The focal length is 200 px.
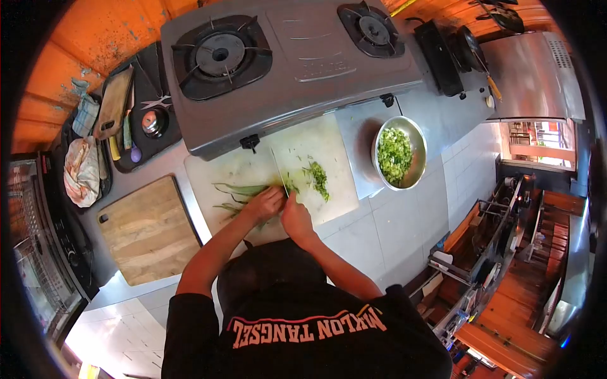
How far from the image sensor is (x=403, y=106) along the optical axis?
2.454ft

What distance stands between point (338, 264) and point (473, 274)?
2176 millimetres

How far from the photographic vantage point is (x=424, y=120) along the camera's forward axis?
30.27 inches

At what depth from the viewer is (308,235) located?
456mm

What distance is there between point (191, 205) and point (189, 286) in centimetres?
29.0

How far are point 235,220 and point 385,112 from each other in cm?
62.5

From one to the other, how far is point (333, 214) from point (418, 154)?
1.335 feet

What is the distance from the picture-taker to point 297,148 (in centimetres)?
55.4

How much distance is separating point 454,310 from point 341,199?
1934 mm

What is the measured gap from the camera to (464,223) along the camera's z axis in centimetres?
223.6

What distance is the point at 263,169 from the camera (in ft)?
1.727

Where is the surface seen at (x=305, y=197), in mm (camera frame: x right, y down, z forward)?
(-6, 26, 582)

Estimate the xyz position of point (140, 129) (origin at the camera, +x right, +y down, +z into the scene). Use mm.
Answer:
(-492, -173, 391)

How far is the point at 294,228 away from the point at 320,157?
23.0 centimetres

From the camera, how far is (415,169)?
2.206 feet

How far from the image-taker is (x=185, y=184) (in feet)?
1.556

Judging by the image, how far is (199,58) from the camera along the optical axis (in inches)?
12.13

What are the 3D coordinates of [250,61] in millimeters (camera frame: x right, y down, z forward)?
(-125, -277, 344)
